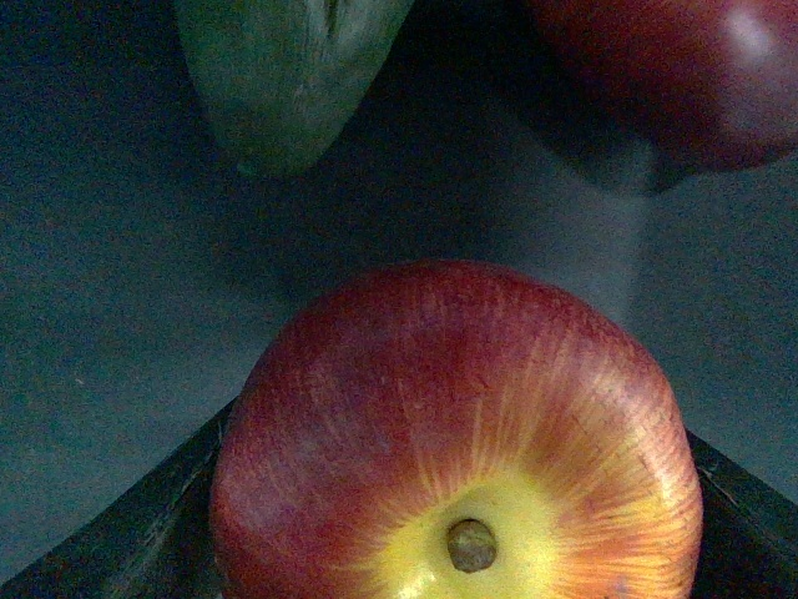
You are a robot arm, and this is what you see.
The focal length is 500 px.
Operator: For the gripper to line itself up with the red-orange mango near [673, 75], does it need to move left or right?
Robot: Right
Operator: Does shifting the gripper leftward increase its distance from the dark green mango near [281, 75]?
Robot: No
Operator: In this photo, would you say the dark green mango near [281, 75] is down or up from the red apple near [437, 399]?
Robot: Up
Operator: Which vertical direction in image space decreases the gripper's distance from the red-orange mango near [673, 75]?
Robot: Up
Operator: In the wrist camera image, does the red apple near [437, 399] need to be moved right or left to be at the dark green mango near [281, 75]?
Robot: Left
